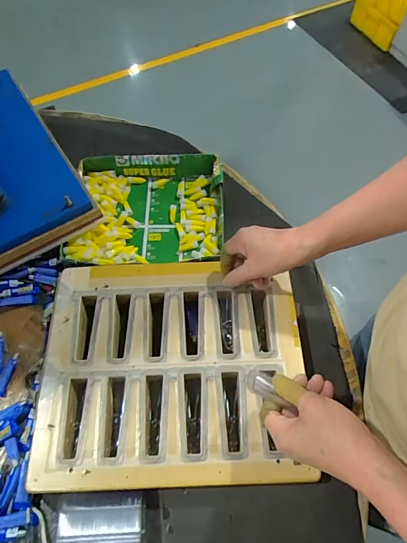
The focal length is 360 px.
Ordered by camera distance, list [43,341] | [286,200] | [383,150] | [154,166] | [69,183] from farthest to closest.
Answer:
1. [286,200]
2. [383,150]
3. [154,166]
4. [69,183]
5. [43,341]

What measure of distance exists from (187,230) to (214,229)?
4.5cm

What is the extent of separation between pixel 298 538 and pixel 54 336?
0.389 meters

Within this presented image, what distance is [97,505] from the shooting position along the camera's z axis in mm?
421

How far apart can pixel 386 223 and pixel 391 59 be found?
6.536 feet

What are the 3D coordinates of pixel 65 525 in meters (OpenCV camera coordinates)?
(-0.157, 0.289, 0.414)

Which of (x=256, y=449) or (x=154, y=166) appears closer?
(x=256, y=449)

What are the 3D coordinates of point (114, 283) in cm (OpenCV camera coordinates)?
(-13.2, 1.8, 53.6)

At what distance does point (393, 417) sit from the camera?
13.83 inches

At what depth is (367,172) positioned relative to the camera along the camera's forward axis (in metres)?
2.036

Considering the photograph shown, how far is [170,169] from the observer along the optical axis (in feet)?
2.171

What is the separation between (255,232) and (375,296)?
1.012 metres

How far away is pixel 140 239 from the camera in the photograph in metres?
0.617

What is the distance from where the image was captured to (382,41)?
6.884 ft

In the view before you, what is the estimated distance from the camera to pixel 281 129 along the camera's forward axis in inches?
77.46

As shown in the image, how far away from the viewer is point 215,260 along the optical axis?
0.557 meters

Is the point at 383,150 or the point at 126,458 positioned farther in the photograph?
the point at 383,150

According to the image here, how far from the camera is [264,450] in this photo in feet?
1.405

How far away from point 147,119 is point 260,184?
0.929 m

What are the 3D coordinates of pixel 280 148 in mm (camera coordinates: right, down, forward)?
(432, -693, 2040)

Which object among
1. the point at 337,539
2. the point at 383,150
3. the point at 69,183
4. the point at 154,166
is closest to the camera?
the point at 337,539

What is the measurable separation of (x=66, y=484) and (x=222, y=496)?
0.183 m

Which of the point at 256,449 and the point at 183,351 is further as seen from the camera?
the point at 183,351
